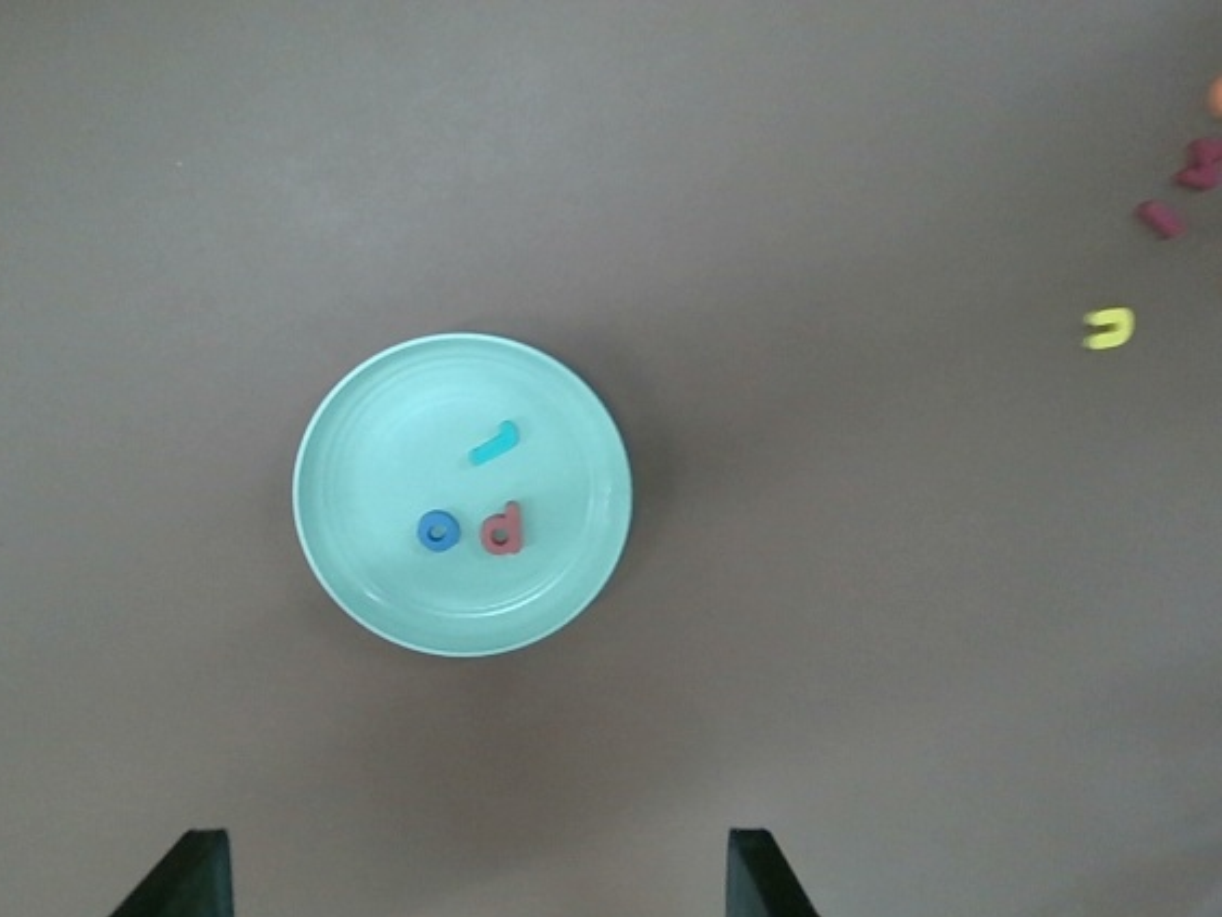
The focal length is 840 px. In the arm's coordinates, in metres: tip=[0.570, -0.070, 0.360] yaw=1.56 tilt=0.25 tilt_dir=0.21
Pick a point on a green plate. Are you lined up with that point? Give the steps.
Green plate: at (464, 432)
Spot straight below the gripper: (481, 437)
Error right in the image ≈ -0.010 m
Error up in the image ≈ 0.003 m
Image right, in the arm's axes = (cos(yaw), sin(yaw)) = (cos(1.56), sin(1.56)) = (0.011, 1.000)
Image up, in the arm's axes = (-sin(yaw), cos(yaw)) = (-1.000, 0.011)
Move = error right * image right + error up * image up = -0.010 * (0.011, 1.000) + 0.003 * (-1.000, 0.011) = (-0.003, -0.010) m
New position = tip + move = (0.570, -0.070) + (-0.003, -0.010) = (0.567, -0.080) m
Length of the move = sqrt((-0.003)^2 + (-0.010)^2) = 0.010 m
Lined up (within 0.02 m)? 0.010 < 0.02, so yes
